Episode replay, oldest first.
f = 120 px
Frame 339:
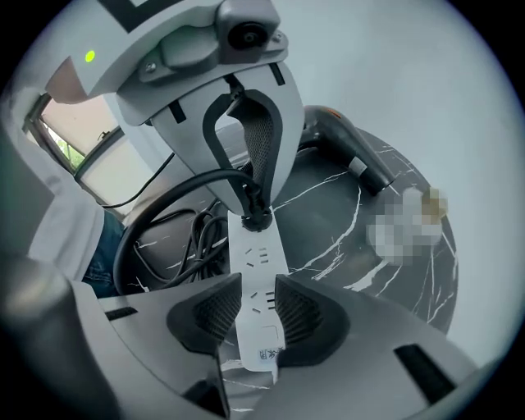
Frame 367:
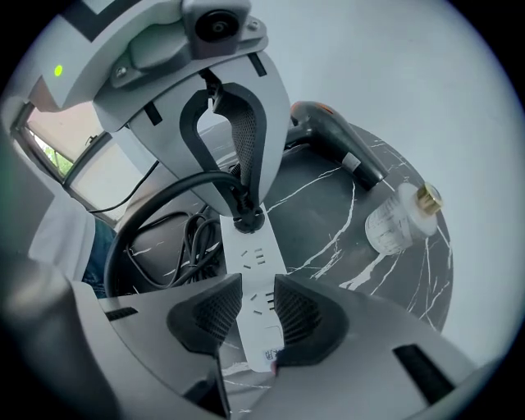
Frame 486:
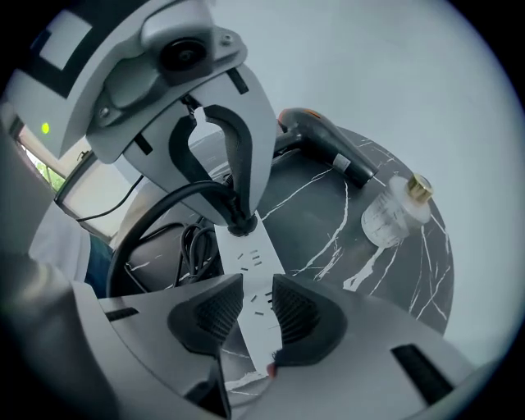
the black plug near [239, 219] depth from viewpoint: 0.116 m.
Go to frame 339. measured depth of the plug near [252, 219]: 0.133 m.
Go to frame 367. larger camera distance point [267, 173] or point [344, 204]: Point [344, 204].
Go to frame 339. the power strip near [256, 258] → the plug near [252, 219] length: 0.042 m.
